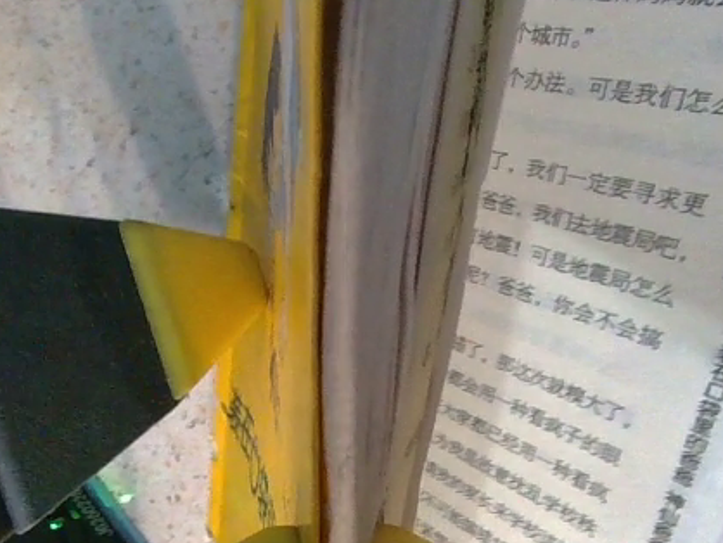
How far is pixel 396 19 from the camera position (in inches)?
2.77

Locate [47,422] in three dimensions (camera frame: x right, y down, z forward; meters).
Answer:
(-0.055, 0.026, 0.113)

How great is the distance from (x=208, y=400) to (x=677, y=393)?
156 millimetres

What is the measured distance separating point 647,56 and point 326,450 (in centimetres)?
10.0

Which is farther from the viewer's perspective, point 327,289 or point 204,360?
point 204,360

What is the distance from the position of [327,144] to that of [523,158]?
0.089 meters

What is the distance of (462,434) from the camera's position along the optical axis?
0.166 meters

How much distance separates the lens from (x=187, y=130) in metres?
0.227

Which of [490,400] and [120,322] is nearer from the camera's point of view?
[120,322]

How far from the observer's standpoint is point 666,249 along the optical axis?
132mm

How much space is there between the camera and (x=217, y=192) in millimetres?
220

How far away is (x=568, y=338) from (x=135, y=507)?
0.702ft

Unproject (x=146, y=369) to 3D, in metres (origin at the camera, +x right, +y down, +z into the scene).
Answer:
(-0.040, 0.018, 0.122)

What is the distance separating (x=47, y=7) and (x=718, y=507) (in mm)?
294

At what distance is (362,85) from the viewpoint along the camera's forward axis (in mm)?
69

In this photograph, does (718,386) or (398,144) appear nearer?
(398,144)

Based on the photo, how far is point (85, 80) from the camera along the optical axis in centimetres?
26.6

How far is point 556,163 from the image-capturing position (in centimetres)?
14.4

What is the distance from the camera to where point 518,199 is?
0.496 ft

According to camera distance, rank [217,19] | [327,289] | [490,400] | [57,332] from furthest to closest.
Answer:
[217,19] > [490,400] > [57,332] > [327,289]

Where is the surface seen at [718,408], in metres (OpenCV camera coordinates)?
(0.067, 0.026, 0.128)

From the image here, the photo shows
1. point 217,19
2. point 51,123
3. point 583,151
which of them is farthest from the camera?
point 51,123

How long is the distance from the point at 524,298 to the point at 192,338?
2.87 inches
